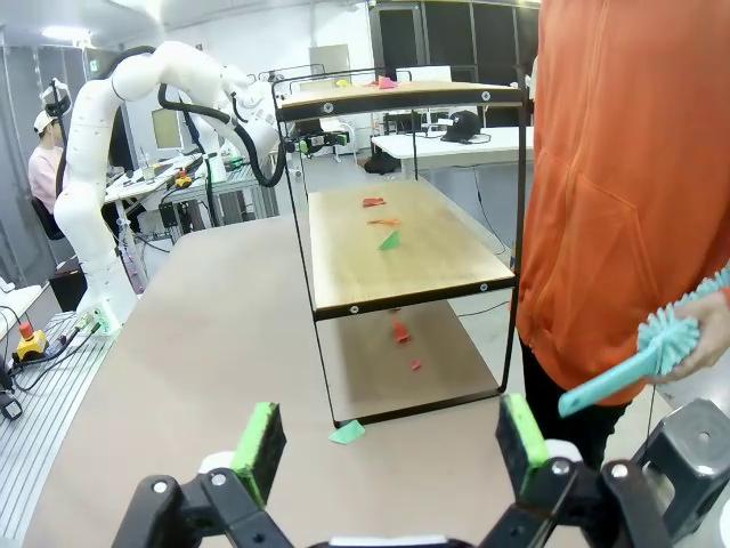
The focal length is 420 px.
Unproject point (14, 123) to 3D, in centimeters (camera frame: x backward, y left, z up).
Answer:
(-205.2, 238.1, 113.4)

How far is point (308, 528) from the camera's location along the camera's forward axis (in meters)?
0.348

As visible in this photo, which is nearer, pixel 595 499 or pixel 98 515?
pixel 595 499

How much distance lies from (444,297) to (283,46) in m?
4.185

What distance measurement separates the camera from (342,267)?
17.36 inches

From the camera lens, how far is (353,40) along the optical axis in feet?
12.019

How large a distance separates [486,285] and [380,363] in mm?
222

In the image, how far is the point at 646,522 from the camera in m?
0.063

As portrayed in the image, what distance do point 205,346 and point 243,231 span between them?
532 millimetres

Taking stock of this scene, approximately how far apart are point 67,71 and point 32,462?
3.528 metres

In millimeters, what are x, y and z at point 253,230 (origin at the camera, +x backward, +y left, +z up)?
(-1108, 270, 151)

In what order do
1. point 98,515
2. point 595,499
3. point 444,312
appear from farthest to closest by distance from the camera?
point 444,312, point 98,515, point 595,499

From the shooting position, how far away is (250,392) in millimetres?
542

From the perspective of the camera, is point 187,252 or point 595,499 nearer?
point 595,499

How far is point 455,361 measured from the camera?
1.710 feet

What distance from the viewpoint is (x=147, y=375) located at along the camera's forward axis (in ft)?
2.016

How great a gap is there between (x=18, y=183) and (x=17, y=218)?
252 millimetres

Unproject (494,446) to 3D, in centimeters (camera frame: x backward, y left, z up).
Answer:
(-39.0, -14.6, -16.6)

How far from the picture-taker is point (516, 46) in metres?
3.293

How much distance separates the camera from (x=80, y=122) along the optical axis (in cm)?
73.9

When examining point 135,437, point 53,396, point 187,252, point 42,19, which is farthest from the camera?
point 42,19

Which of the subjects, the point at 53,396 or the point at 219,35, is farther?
the point at 219,35

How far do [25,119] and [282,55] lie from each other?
8.356 feet
